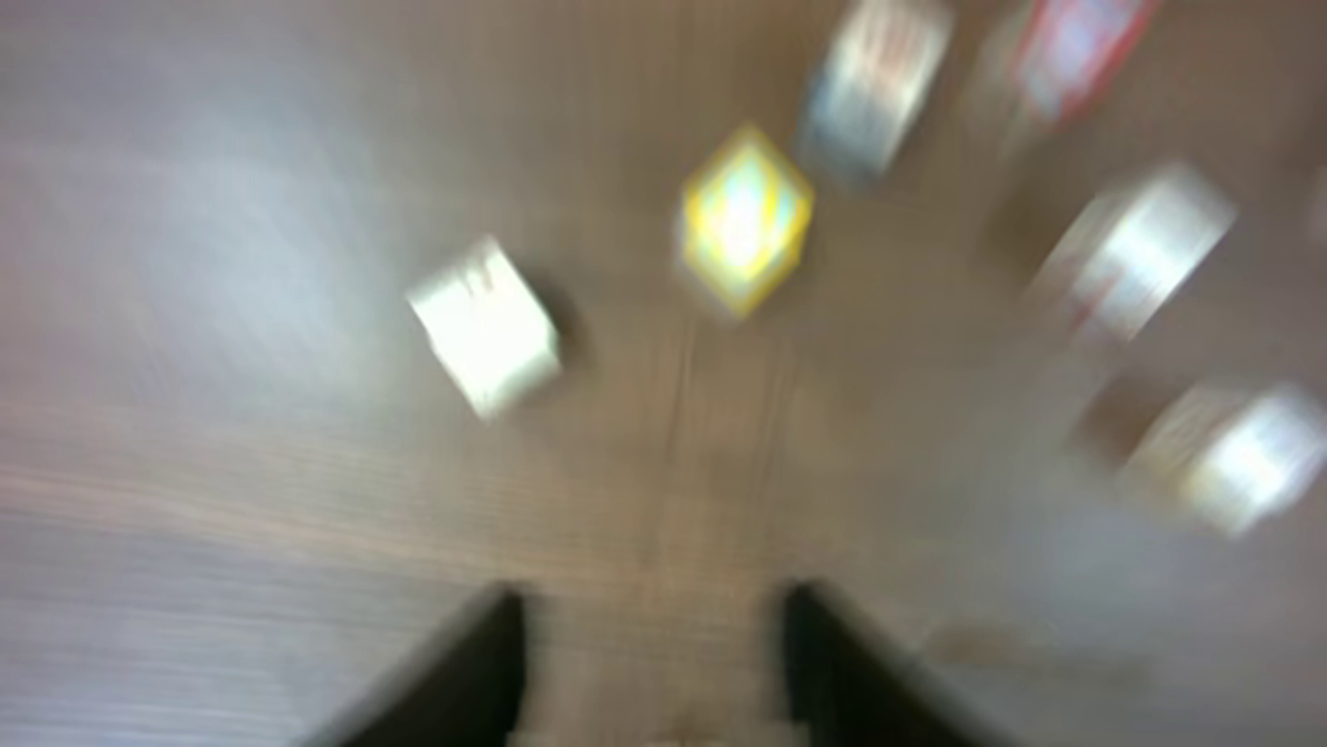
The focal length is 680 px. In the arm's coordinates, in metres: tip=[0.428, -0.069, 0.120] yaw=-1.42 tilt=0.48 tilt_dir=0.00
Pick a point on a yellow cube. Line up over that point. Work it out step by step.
Yellow cube: pixel (749, 196)
Spot straight below the gripper: (632, 480)
Gap right in the picture ≈ 0.033 m
Gap up in the picture ≈ 0.088 m
Picture right, in the arm's axes = (cos(yaw), sin(yaw)) = (cos(-1.42), sin(-1.42)) = (0.150, -0.989)
Picture up, in the arm's axes = (-sin(yaw), cos(yaw)) = (0.989, 0.150)
Move = gap right × picture right + gap up × picture up = 0.033 × (0.150, -0.989) + 0.088 × (0.989, 0.150) = (0.092, -0.019) m
Goal = tip + move = (0.428, -0.069) + (0.092, -0.019) = (0.520, -0.088) m
Length of the move = √(0.092² + (-0.019)²) = 0.094 m
Lined up already (within 0.02 m)? 0.094 ≥ 0.02, so no
